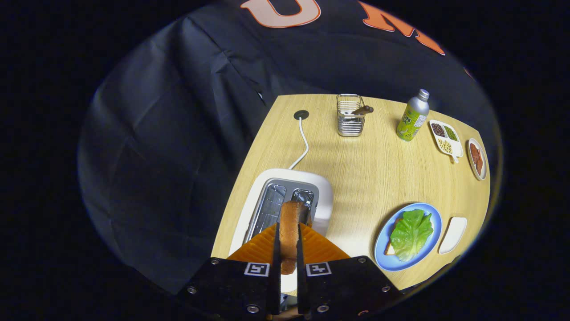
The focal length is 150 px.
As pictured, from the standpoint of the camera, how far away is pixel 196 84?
19.95 inches

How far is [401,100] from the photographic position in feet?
1.465

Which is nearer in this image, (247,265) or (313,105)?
(247,265)

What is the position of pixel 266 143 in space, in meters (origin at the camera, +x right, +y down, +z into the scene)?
(-0.081, -0.091, 0.499)

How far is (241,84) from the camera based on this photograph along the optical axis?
2.179 feet

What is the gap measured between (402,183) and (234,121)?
845 mm

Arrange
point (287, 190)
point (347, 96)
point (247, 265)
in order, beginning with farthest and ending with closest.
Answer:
point (347, 96), point (287, 190), point (247, 265)

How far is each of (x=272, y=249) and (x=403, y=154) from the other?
17.01 inches

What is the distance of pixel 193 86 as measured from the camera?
496 millimetres

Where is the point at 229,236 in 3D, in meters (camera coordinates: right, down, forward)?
(-0.190, 0.252, 0.382)

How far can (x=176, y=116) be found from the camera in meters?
0.447

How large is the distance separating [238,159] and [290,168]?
0.539 meters

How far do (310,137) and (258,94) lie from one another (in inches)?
21.97

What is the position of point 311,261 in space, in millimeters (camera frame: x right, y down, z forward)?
(14, 70, 74)

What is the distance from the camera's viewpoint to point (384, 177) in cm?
32.4

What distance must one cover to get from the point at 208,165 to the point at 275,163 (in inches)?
15.61

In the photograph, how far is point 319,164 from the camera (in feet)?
1.317

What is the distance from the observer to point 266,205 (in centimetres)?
21.2

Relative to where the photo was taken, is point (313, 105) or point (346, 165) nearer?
point (346, 165)

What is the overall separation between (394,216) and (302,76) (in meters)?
0.783

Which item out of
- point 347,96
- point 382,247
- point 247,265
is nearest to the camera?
point 247,265

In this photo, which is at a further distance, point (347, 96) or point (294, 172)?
point (347, 96)

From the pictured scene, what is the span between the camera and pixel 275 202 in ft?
0.693
